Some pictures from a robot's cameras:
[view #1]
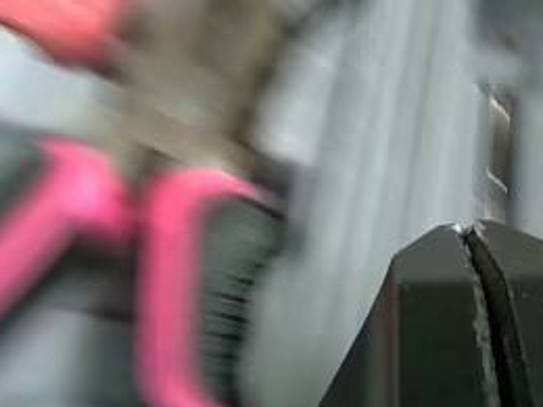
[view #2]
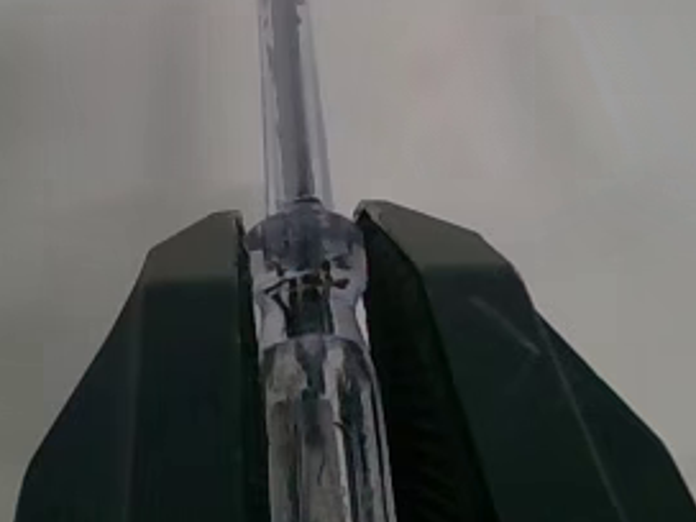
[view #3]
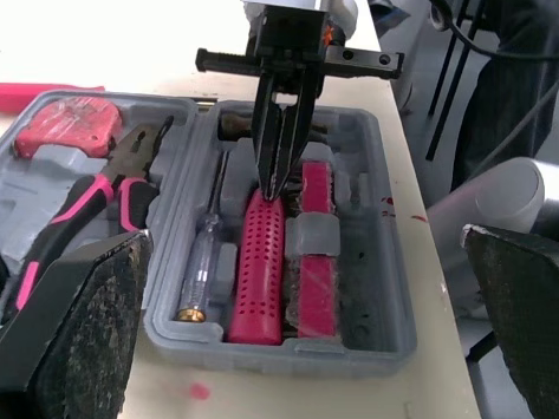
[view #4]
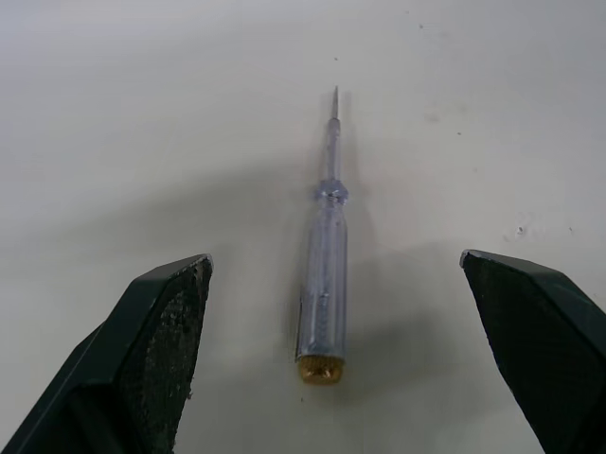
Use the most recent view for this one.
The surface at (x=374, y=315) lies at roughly 116 mm from the camera.
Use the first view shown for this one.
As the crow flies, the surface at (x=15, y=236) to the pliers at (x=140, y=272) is 19 mm.
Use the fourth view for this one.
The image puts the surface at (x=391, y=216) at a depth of 134 mm.
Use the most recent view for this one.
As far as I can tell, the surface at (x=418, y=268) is 122 mm from the camera.
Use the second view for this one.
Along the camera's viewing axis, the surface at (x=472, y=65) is 158 mm out.
